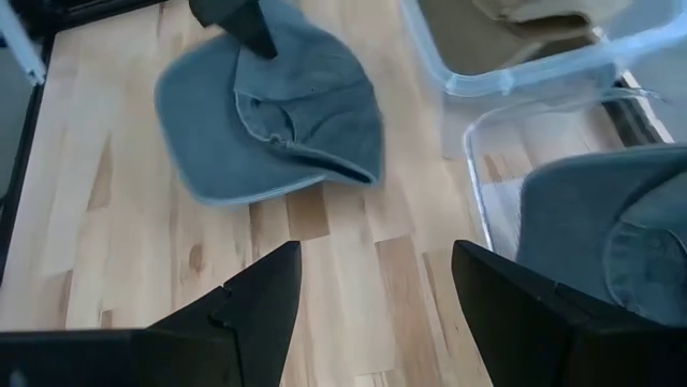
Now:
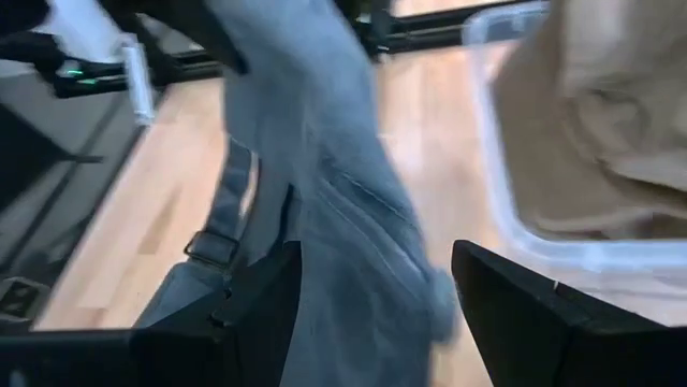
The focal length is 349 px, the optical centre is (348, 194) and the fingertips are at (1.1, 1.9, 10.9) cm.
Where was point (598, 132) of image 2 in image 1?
out of view
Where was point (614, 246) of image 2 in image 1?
[519, 68]
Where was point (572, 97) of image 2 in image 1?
out of view
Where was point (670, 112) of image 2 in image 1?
out of view
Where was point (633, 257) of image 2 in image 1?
[533, 73]
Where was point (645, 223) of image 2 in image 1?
[539, 54]
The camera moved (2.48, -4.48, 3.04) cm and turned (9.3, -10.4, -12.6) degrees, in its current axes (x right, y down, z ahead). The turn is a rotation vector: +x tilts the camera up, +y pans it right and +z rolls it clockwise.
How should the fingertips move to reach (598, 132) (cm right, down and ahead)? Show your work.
Match in image 1: out of view, so can't triangulate
Depth ≈ 28.2 cm
Right of the camera ≈ 20.4 cm
Down from the camera ≈ -5.0 cm
Offset = (right, down, depth) - fingertips = (20.4, -5.0, 28.2) - (1.1, 1.9, 10.9) = (19.3, -6.9, 17.3) cm
Between the fingers? no
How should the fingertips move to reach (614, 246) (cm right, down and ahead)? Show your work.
Match in image 1: (519, 68)
Lens distortion: small
Without the rotation = (519, 68) rotated by (-9.3, 10.4, 12.6) degrees = (617, 168)
Parallax in y = 168 - 246 = -78 px
Pixels from centre = 168 - 194 = -26 px
Depth = (focal length × move down - pixels from centre × move ahead) / parallax = (349 × (-4.48) - (-26) × 3.04) / (-78) = (-1563.52 - (-79.04)) / (-78) = -1484.48 / (-78) = 19.0 cm
Right of the camera ≈ 14.7 cm
Down from the camera ≈ 2.9 cm
Offset = (right, down, depth) - fingertips = (14.7, 2.9, 19.0) - (1.1, 1.9, 10.9) = (13.6, 1.0, 8.1) cm
Between the fingers? no
